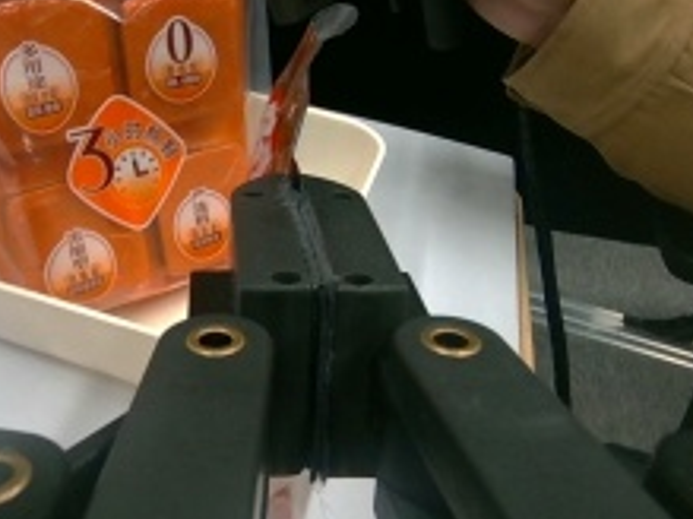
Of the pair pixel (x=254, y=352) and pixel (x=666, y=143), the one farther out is pixel (x=666, y=143).
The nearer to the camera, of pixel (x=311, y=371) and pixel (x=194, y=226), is pixel (x=311, y=371).
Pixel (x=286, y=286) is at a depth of nine centimetres.
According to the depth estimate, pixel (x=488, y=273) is forty-four centimetres from the camera.
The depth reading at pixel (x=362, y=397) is nine centimetres.
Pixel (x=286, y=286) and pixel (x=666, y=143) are forty centimetres apart.
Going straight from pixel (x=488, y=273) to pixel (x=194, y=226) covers nineteen centimetres.
